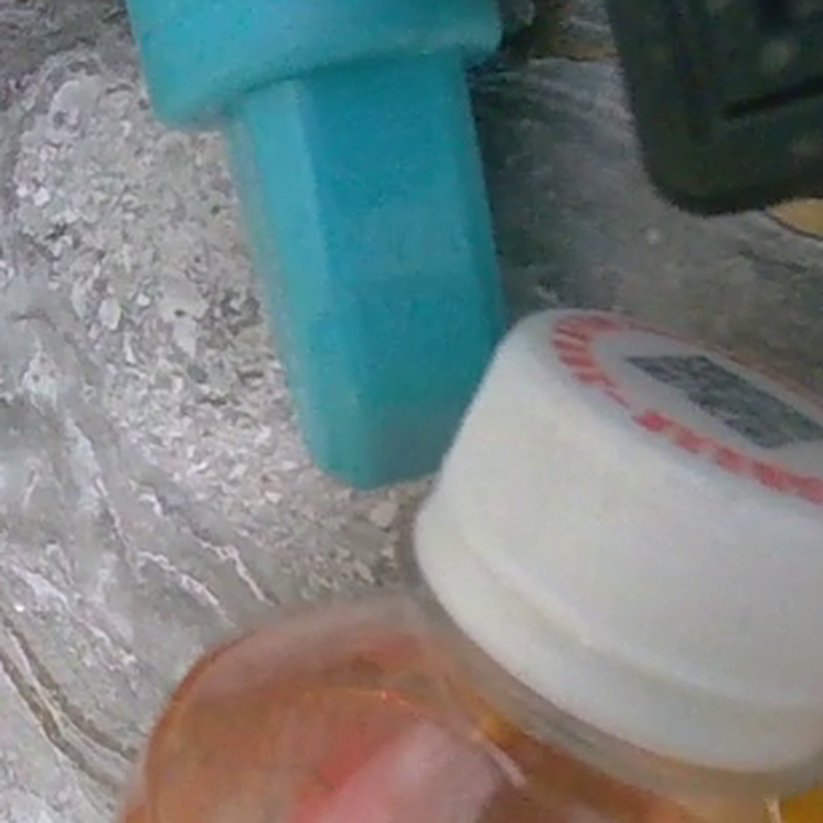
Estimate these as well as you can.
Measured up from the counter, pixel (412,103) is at 2 centimetres.
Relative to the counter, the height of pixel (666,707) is 4 centimetres.
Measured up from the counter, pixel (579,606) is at 4 centimetres.
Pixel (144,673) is 0 centimetres above the counter.
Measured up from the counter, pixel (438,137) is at 2 centimetres.
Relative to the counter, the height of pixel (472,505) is 4 centimetres.
